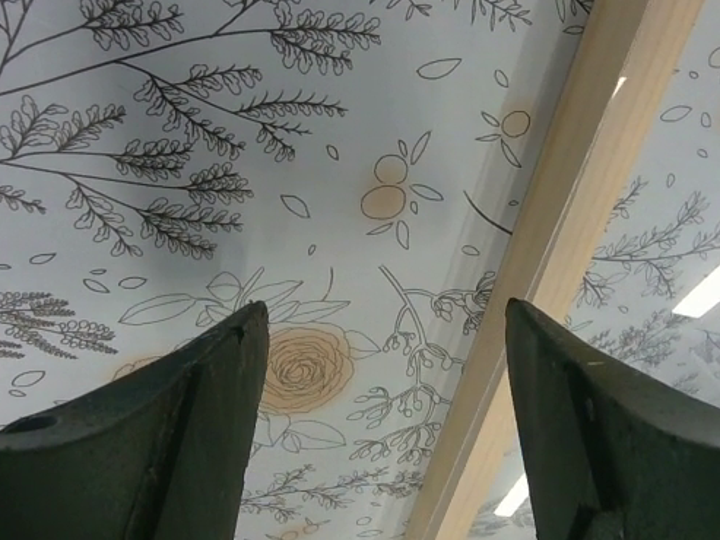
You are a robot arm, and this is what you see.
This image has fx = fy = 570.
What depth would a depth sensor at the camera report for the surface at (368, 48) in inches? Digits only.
5.2
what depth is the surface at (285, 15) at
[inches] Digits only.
4.9
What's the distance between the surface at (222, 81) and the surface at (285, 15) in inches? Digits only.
0.8
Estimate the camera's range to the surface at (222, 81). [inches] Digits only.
5.1
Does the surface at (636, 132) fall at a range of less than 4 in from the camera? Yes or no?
No
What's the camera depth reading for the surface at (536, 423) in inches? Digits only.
4.6
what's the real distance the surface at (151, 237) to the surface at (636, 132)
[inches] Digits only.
5.0
